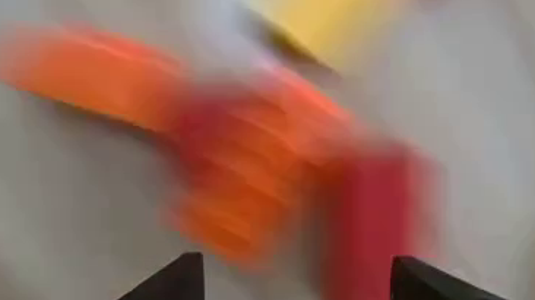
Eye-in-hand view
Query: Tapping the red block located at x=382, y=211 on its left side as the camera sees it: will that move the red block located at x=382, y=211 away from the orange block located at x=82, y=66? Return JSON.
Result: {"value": "yes"}
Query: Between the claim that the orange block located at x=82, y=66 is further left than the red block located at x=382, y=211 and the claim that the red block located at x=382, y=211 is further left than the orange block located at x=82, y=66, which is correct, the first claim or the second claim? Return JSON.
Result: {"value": "the first claim"}
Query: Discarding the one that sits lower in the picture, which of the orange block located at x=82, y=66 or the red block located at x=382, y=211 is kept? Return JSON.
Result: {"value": "the orange block"}
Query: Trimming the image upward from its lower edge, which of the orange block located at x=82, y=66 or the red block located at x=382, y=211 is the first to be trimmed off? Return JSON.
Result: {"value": "the red block"}
